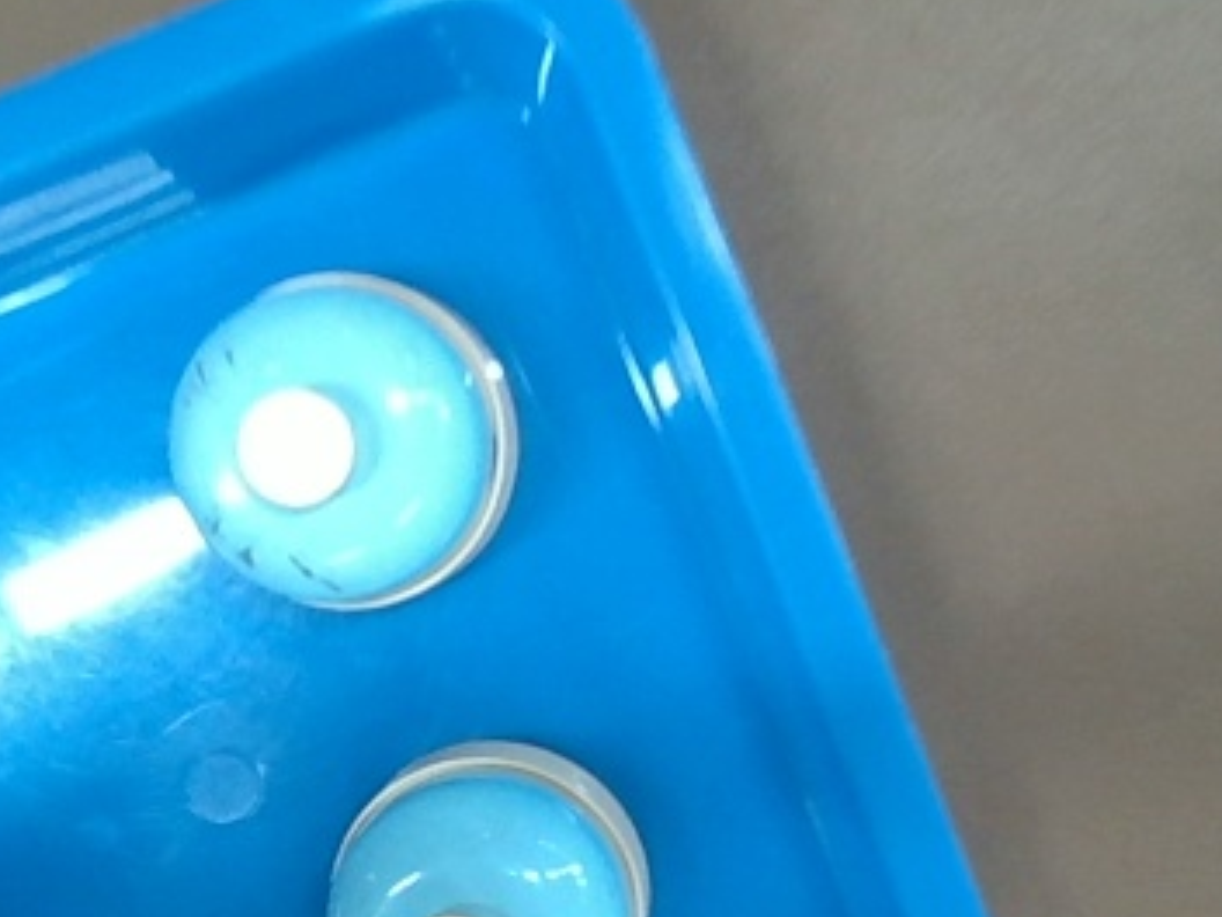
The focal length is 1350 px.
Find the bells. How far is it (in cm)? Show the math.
Pixel: (341, 442)
Edges: (171, 442), (515, 442)
Span in the image = 515 - 171 = 344 px
True span ≈ 6.2 cm
Distance = focal length × true span / span in the image = 1350 × 6.2 / 344 = 24.3 cm
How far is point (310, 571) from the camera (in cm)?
24.1
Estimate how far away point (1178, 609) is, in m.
0.27
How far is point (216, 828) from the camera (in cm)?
28.2
